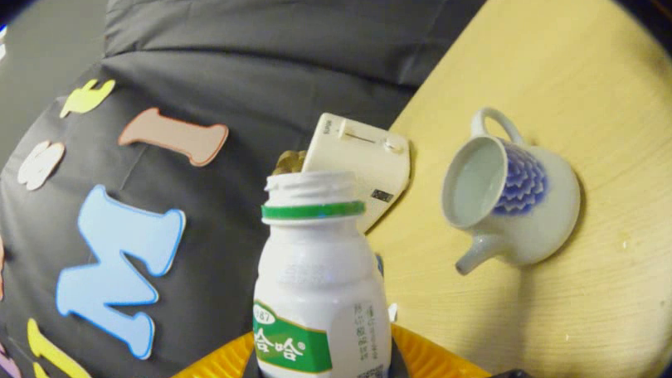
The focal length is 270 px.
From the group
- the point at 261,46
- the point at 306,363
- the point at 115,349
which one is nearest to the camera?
the point at 306,363

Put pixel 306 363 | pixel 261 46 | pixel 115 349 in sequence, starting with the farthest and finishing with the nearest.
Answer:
1. pixel 261 46
2. pixel 115 349
3. pixel 306 363

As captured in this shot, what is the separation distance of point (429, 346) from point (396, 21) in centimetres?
78.4

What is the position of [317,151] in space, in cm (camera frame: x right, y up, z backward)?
(-2.7, 6.3, -38.7)

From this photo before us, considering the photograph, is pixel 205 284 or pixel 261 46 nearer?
pixel 205 284

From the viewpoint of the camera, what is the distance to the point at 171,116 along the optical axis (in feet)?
2.11

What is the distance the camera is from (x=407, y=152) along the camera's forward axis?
41.6cm

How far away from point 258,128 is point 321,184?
25.75 inches

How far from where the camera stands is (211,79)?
69.4 cm

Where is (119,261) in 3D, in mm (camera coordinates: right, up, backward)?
(-453, -161, -401)

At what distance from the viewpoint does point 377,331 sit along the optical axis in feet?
0.29

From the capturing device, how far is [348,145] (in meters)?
0.39

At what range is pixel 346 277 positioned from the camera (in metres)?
0.09

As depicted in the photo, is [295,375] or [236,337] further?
[236,337]

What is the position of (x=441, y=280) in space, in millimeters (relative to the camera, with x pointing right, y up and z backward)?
(106, -99, -232)

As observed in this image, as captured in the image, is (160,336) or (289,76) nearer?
(160,336)

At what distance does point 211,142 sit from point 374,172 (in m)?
0.45

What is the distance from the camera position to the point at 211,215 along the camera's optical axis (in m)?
0.52

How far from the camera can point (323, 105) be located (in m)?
0.74

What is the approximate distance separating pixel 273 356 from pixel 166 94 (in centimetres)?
90.6

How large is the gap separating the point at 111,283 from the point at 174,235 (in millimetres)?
200

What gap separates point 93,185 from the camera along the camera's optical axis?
461 mm

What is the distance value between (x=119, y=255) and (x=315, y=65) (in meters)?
0.73
